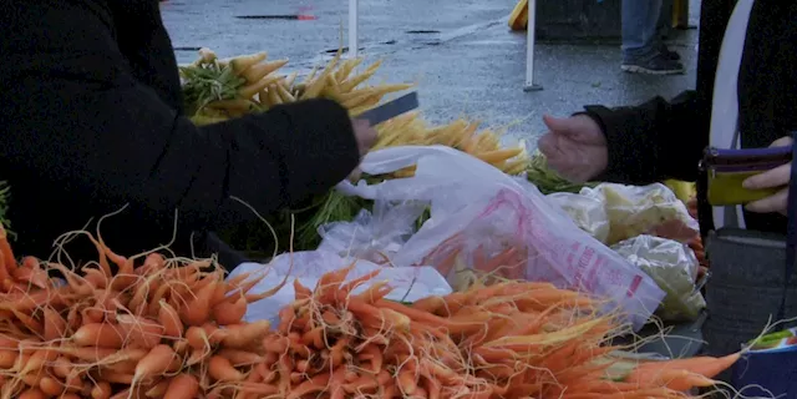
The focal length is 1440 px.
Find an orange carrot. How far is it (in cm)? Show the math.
Position in the image: (688, 365)
Endpoints: (629, 374), (737, 359)
Span in the image = sqrt((737 - 629)**2 + (374 - 359)**2) = 109 px
Real span ~ 14.8 cm
Distance from the camera = focal length * real span / span in the image = 1440 * 14.8 / 109 = 195.5 cm
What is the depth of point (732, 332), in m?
2.090
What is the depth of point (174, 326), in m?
1.792
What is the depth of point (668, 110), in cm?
234.3
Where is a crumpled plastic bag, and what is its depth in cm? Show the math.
Position in the image: (499, 228)
Endpoints: (363, 163), (659, 301)
Span in the image = sqrt((659 - 363)**2 + (301 - 163)**2) = 327 px
Real span ~ 51.6 cm
Distance from the camera = focal length * real span / span in the image = 1440 * 51.6 / 327 = 227.2 cm
